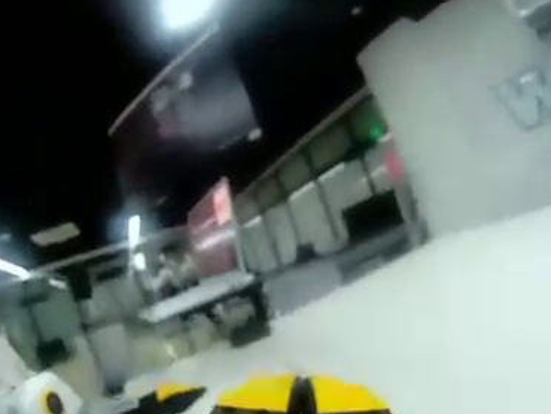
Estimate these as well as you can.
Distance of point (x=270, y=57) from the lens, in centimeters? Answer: Roughly 316.4 centimeters from the viewpoint.
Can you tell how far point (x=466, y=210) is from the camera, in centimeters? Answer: Around 250.8 centimeters.
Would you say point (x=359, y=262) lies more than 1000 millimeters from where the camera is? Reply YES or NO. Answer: YES
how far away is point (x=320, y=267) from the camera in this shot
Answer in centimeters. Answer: 240.1 centimeters.
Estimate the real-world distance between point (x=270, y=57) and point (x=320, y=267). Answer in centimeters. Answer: Estimated: 227.3 centimeters.
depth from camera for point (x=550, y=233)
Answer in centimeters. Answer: 50.0 centimeters or so.
